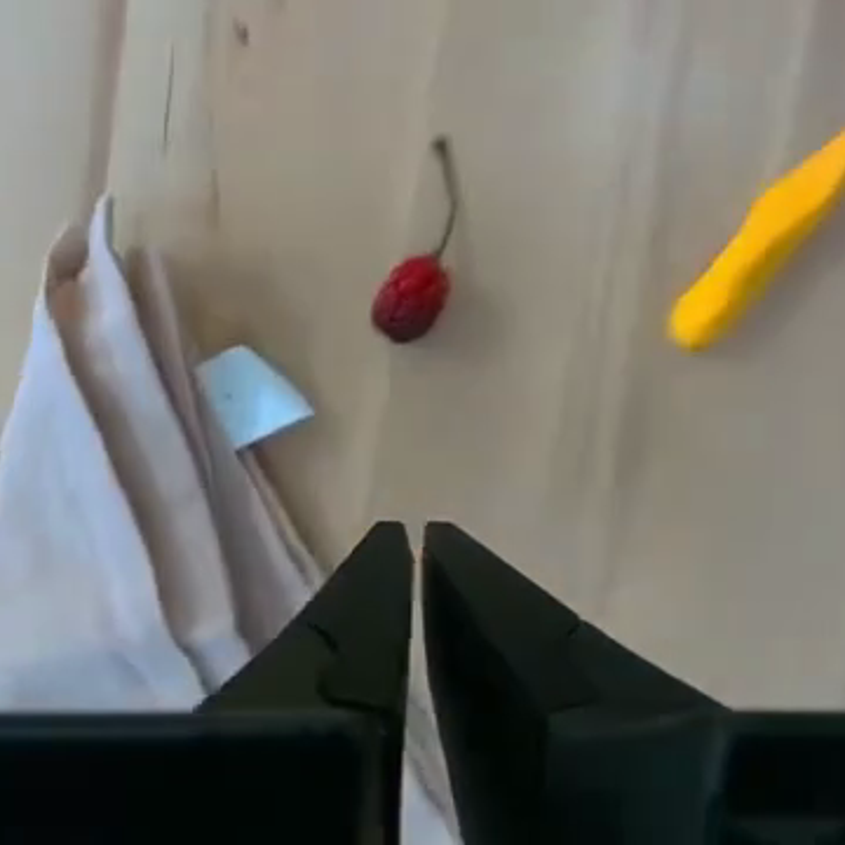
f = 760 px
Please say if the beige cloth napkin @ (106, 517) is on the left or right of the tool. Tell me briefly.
Left, no doubt.
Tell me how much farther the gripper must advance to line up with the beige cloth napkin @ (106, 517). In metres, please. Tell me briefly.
Roughly 0.097 m.
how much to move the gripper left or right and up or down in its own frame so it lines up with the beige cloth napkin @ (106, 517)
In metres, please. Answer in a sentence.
Move 0.082 m left and 0.041 m down.
